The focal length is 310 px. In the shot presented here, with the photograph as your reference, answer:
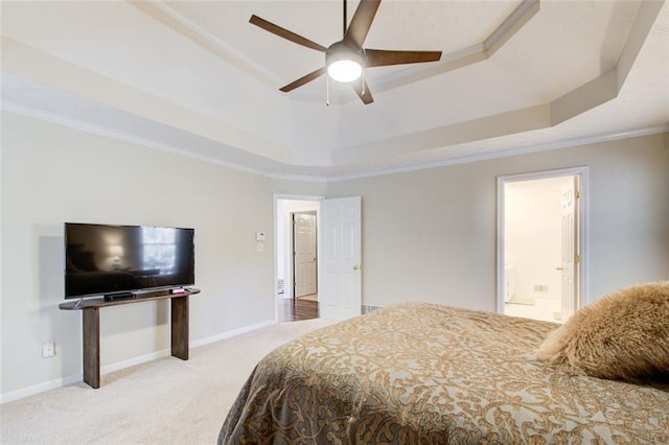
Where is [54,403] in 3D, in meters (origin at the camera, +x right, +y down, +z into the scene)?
(-2.28, 1.48, 2.50)

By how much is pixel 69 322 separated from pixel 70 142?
1699 mm

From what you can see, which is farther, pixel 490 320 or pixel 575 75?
pixel 575 75

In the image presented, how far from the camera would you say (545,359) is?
123 centimetres

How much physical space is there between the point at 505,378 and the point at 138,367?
3537mm

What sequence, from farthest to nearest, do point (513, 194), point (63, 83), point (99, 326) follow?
point (513, 194) → point (99, 326) → point (63, 83)

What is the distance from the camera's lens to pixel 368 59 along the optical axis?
2045 millimetres

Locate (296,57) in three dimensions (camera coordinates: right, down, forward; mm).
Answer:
(-383, -1654, 3076)

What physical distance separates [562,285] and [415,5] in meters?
3.94

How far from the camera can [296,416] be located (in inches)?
50.2

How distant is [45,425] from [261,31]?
11.5 feet

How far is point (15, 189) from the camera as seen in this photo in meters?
2.61

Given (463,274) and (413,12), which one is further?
(463,274)

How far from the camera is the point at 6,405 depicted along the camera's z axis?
2459mm

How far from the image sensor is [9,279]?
2572 mm

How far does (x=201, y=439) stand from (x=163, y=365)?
1.50 meters

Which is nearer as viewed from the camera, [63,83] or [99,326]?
[63,83]

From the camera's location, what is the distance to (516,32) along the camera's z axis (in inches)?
98.3

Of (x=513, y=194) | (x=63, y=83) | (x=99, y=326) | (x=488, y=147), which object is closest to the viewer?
(x=63, y=83)

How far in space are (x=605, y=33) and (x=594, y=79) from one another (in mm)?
509

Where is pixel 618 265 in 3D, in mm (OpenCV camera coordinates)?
(2977, 455, 3213)

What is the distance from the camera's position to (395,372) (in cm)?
119

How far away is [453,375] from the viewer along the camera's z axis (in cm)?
115
